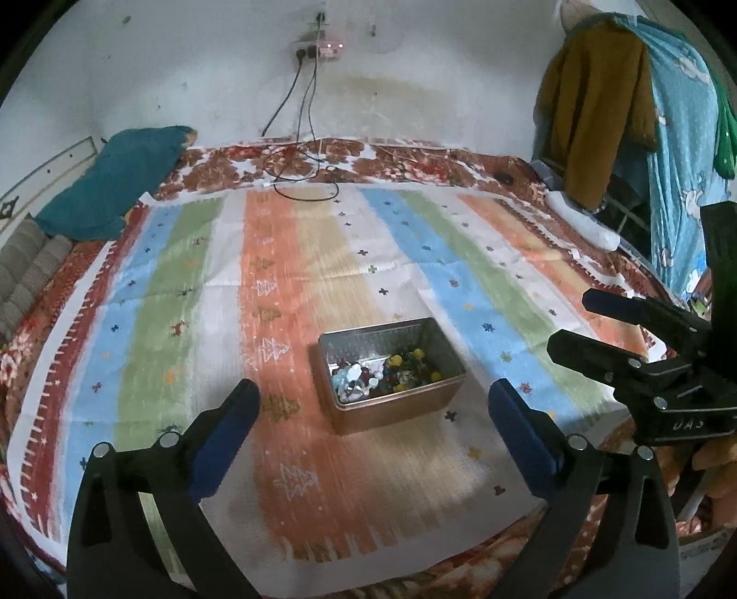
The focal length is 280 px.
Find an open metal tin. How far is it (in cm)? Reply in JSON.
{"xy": [442, 391], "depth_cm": 27.8}
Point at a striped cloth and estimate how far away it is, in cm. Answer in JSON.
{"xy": [295, 285], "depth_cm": 44.0}
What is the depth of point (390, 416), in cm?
27.8
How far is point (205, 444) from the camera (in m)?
0.066
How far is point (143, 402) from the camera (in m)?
0.241
